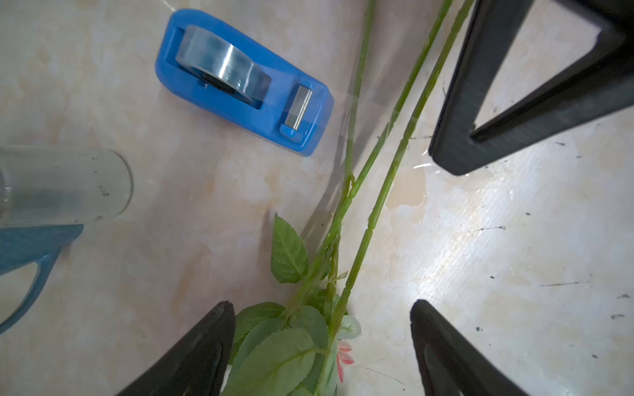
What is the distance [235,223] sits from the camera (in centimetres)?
20.0

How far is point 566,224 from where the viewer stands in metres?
0.159

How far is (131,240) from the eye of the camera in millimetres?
219

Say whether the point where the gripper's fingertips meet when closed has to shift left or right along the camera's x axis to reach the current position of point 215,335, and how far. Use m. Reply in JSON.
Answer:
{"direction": "left", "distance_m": 0.040}

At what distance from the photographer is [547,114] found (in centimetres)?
7.4

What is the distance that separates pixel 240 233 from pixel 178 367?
0.456 ft

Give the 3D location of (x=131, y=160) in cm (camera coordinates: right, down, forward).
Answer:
(-18.2, -2.7, 21.4)

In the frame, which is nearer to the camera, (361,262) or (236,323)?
(236,323)

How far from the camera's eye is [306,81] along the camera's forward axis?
14.4cm

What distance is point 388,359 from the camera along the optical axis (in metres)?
0.185

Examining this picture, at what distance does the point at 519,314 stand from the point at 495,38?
190mm

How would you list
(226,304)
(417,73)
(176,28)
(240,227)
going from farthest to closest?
(240,227), (417,73), (176,28), (226,304)

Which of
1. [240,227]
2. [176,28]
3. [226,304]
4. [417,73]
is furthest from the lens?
[240,227]

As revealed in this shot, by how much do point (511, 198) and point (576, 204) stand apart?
1.63 inches

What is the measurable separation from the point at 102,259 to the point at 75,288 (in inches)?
1.87

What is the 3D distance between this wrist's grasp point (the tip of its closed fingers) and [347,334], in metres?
0.111

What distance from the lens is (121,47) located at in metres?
0.209

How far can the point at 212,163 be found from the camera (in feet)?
0.658

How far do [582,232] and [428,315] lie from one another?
16.6cm

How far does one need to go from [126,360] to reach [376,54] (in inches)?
14.26

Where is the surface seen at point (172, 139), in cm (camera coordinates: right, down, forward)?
(-13.7, -4.4, 20.6)

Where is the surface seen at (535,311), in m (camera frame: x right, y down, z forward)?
(0.161, 0.085, 0.165)

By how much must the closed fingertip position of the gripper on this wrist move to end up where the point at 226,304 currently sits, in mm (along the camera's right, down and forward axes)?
(-41, -4, 1)

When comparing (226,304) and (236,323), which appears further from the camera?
(236,323)

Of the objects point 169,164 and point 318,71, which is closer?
point 318,71

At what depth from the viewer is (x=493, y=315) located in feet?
0.557

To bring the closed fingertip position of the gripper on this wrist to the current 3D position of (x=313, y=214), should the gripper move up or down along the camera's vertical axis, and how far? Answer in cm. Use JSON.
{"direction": "up", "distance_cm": 3.0}
